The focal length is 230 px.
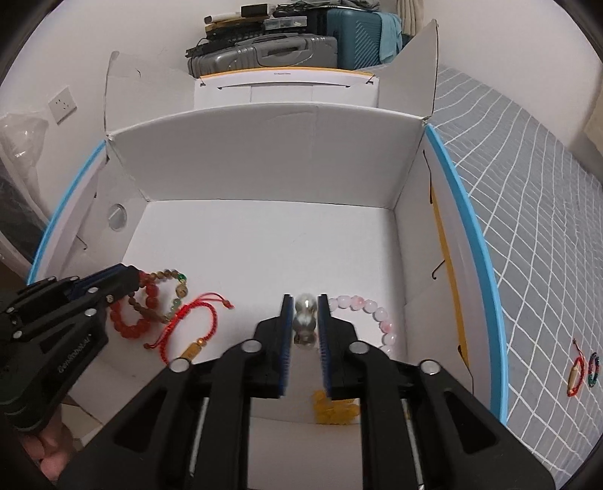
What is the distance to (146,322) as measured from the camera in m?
0.182

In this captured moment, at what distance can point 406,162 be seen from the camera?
7.74 inches

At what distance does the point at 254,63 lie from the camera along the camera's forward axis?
457 mm

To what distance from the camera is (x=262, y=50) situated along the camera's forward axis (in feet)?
1.476

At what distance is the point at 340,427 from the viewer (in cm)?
14.3

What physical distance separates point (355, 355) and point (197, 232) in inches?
8.95

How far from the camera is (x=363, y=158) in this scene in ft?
0.660

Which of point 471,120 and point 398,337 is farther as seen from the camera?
point 471,120

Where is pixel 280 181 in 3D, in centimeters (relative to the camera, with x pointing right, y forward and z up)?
(-2.9, 23.6, 6.7)

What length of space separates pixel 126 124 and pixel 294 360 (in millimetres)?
330

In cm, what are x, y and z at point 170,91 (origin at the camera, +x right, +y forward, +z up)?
(-22.6, 26.9, 25.4)

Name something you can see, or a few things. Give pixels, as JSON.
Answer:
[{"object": "pearl strand", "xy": [305, 320]}, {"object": "pink bracelet", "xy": [381, 313]}, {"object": "red cord bracelet", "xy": [192, 320]}]

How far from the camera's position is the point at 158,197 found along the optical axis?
26.2 cm

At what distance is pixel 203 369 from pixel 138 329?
0.594 ft

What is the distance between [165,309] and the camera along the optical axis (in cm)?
19.5

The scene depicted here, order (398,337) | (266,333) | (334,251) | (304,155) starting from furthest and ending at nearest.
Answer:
(334,251)
(304,155)
(398,337)
(266,333)

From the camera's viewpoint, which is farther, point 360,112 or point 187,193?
point 187,193

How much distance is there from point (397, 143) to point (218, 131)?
161mm
